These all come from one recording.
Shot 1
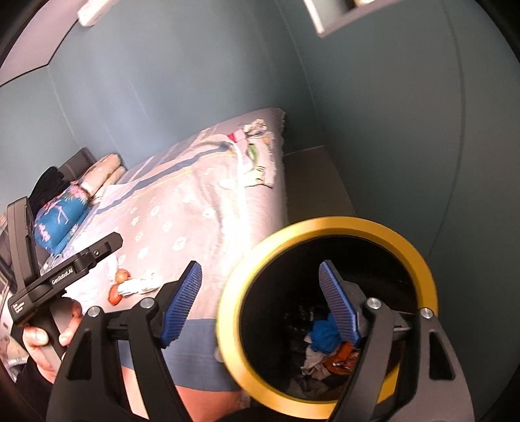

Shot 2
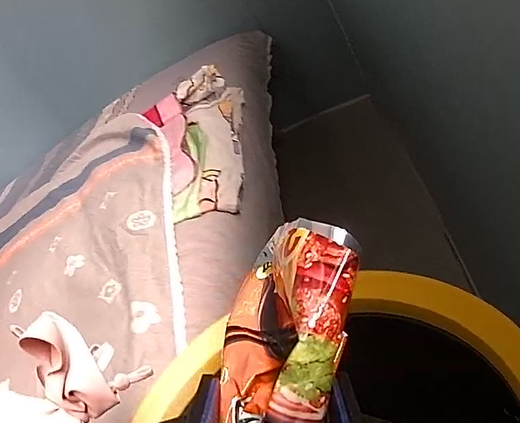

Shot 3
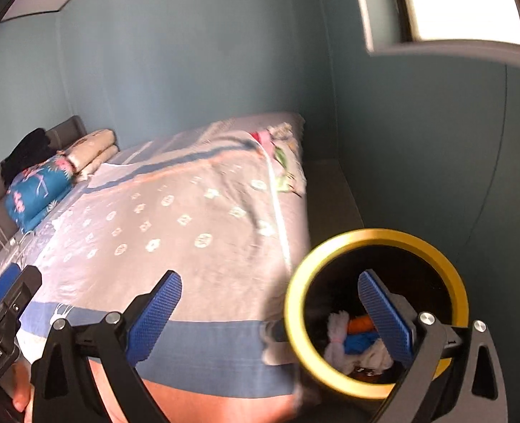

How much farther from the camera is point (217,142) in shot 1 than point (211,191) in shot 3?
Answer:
7.2 inches
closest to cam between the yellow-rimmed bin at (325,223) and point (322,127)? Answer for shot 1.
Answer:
The yellow-rimmed bin at (325,223)
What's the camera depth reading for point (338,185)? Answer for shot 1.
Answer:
47.5 inches
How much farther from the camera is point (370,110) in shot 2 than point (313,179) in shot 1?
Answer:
9.5 inches
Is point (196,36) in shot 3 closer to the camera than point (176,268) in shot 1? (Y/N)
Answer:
N
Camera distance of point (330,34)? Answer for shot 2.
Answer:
61.3 inches
